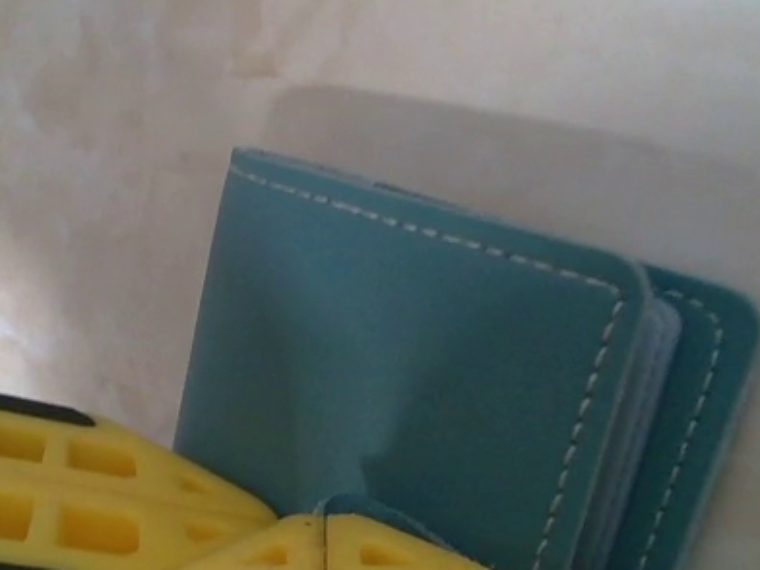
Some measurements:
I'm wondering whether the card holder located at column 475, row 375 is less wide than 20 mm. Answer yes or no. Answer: no
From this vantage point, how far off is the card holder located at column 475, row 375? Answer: 93 mm
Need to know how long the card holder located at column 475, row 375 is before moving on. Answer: 79 mm
